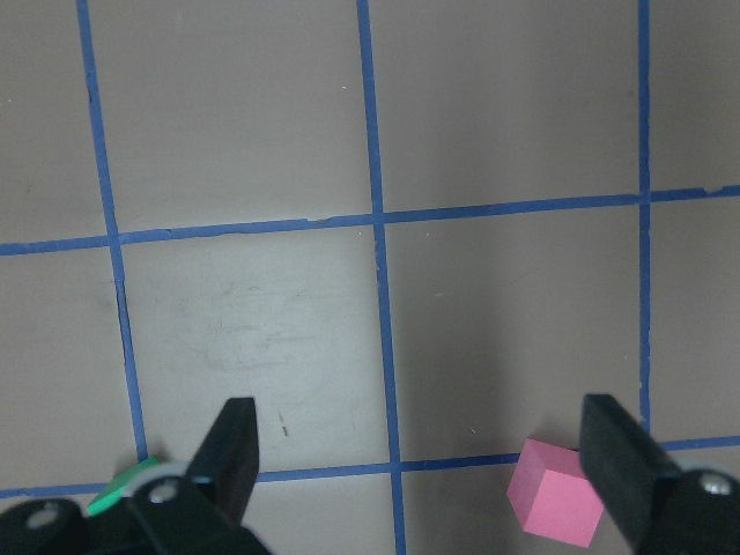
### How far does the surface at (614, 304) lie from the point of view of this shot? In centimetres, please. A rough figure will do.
about 49 centimetres

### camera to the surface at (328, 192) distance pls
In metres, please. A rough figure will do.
about 0.47 metres

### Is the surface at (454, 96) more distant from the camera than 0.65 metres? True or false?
false

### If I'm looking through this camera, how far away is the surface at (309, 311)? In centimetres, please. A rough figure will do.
about 49 centimetres

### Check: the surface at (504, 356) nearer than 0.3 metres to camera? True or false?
false

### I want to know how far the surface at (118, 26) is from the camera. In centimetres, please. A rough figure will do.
about 45 centimetres

